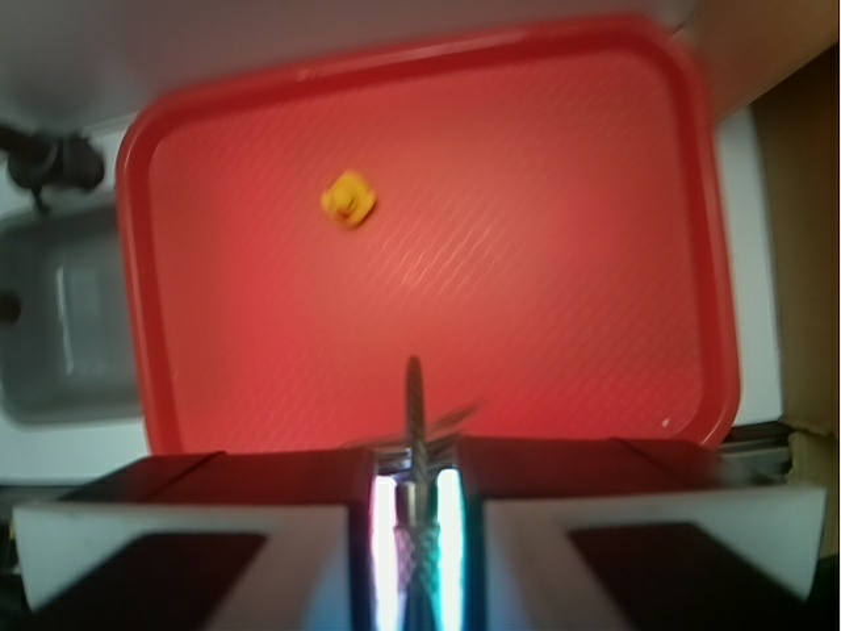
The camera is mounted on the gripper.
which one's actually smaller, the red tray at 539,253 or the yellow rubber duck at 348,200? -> the yellow rubber duck
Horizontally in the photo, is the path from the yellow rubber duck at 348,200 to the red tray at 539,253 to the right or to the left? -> right
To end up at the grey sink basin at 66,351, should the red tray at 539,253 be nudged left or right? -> left
